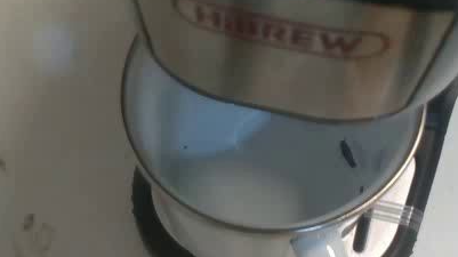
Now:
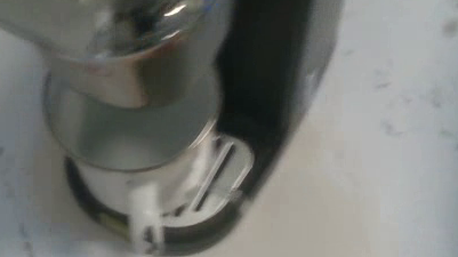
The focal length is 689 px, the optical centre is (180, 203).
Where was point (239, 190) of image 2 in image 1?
[408, 206]
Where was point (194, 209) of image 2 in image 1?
[353, 250]
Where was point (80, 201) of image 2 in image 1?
out of view
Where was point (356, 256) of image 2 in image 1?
out of view
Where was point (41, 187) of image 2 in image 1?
out of view
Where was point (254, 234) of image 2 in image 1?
out of view
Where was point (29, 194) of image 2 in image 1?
out of view
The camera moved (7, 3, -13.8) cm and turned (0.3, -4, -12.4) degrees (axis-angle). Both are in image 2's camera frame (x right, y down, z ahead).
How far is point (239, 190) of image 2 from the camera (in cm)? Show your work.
Same point in image 1: (408, 206)
Lens distortion: small
Corrected for the turn = (408, 206) rotated by (-0.3, 4, 12.4) degrees = (456, 265)
Shift in x = 456 - 239 = 217 px
Pixels from centre = 456 - 180 = 276 px
Depth = (focal length · move right - pixels from centre · move ahead) / shift = (689 · 7 - 276 · (-13.8)) / 217 = (4823 - (-3808.8)) / 217 = 8631.8 / 217 = 39.8 cm
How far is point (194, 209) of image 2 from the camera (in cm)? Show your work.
Same point in image 1: (353, 250)
Lens distortion: small
Corrected for the turn = (353, 250) rotated by (-0.3, 4, 12.4) degrees = (390, 297)
Shift in x = 390 - 194 = 196 px
Pixels from centre = 390 - 180 = 210 px
Depth = (focal length · move right - pixels from centre · move ahead) / shift = (689 · 7 - 210 · (-13.8)) / 196 = (4823 - (-2898)) / 196 = 7721 / 196 = 39.4 cm
